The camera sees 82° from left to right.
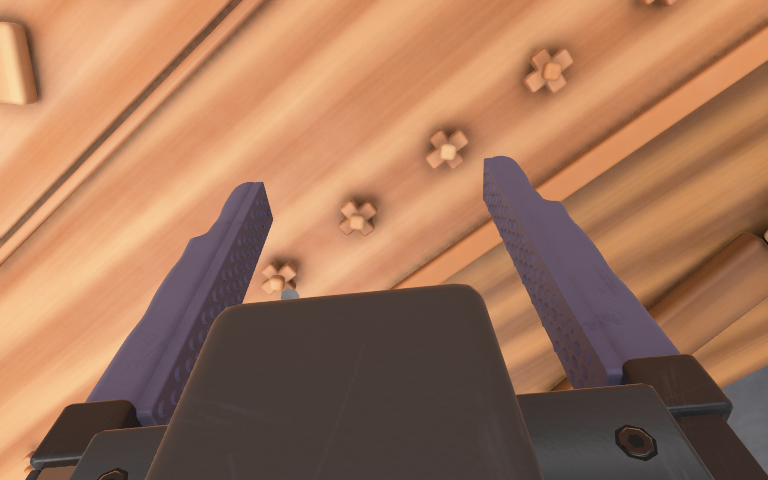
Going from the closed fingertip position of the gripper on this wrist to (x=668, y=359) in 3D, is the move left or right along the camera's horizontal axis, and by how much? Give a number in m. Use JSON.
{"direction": "right", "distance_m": 0.052}

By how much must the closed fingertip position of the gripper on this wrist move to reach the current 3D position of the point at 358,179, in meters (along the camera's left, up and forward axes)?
(0.014, 0.022, 0.130)

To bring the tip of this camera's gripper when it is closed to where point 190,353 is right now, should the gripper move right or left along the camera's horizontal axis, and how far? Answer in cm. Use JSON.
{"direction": "left", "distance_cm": 3.9}

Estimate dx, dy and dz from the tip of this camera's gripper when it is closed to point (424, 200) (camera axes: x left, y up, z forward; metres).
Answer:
(-0.031, 0.008, 0.135)

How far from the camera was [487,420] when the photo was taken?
3.6cm

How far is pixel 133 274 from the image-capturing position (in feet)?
1.075

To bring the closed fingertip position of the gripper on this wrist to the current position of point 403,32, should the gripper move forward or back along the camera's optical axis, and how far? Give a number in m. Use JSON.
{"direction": "forward", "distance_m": 0.096}

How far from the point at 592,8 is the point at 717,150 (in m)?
0.149

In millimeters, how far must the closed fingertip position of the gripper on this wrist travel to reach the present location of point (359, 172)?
131

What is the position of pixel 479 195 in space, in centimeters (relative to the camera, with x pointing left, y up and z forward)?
(-6.5, 3.0, 30.0)

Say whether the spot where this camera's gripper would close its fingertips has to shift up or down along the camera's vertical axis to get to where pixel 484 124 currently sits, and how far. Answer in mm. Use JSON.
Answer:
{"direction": "up", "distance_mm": 55}

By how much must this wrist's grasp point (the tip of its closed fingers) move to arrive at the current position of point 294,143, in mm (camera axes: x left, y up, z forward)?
(55, 44, 122)

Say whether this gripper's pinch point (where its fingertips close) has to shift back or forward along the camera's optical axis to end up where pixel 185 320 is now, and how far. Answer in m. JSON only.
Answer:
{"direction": "back", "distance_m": 0.067}

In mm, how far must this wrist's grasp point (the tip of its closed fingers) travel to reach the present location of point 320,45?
144

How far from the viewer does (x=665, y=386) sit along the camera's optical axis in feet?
0.234

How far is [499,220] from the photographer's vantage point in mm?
145

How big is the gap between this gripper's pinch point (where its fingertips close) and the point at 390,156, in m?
0.129

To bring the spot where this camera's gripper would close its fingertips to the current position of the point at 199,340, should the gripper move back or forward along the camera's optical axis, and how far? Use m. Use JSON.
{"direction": "back", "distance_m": 0.066}

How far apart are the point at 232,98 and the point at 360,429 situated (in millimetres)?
281

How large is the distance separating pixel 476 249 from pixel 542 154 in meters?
0.076
